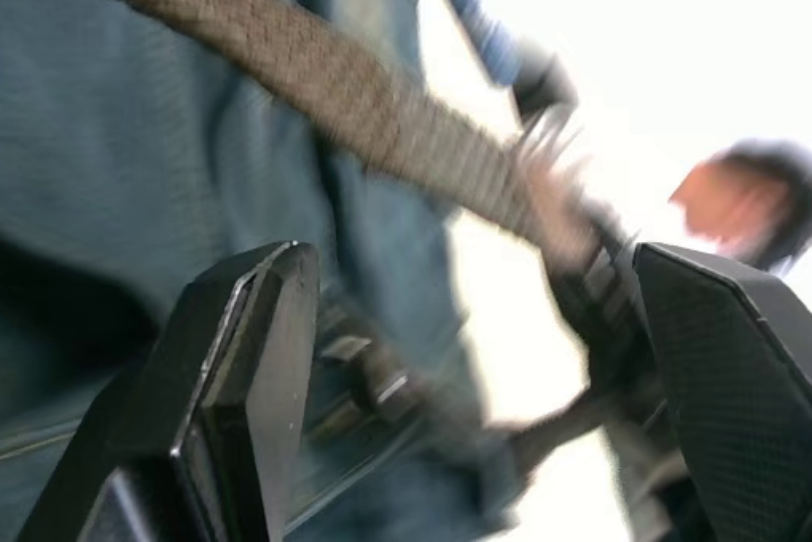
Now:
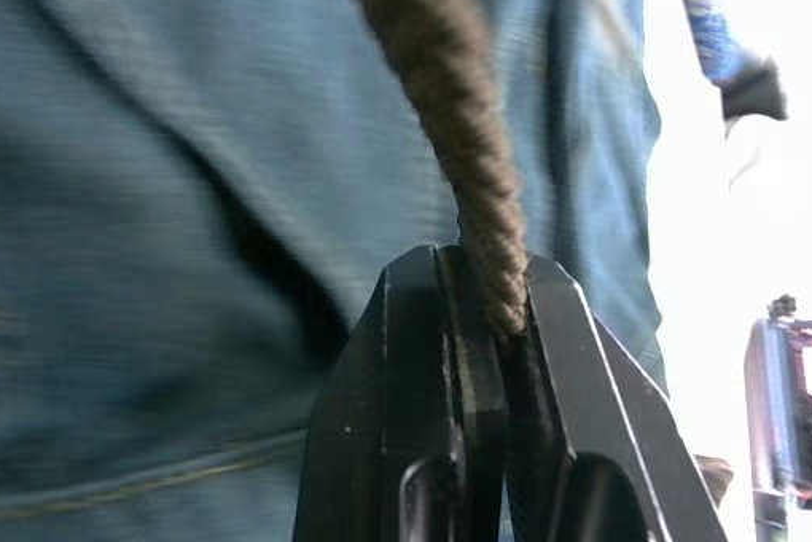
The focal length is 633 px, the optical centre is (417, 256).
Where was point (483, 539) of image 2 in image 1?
on the gripper
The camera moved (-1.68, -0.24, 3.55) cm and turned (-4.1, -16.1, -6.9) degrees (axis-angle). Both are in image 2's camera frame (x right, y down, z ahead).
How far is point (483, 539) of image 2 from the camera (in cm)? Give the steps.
Same point in image 1: it moves with the camera, so can't triangulate
Depth: about 6.7 cm
